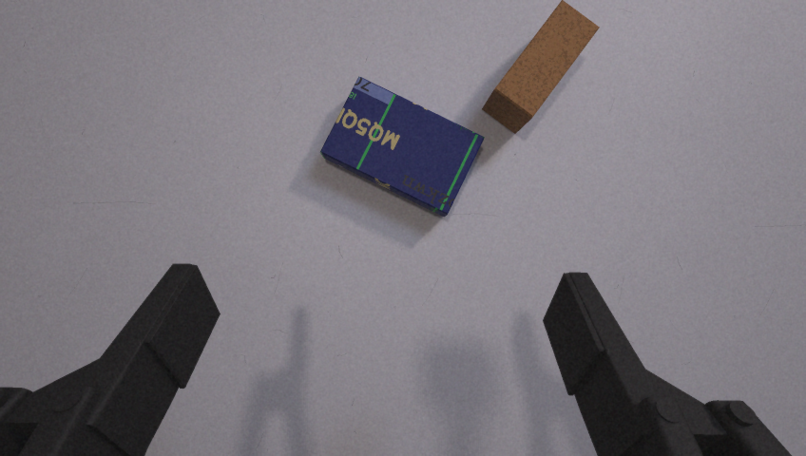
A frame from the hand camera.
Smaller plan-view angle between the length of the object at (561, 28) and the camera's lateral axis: 53 degrees
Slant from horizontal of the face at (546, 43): 0 degrees
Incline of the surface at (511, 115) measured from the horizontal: 90 degrees
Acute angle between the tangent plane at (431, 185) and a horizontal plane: 0 degrees
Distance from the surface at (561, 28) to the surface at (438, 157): 94 millimetres
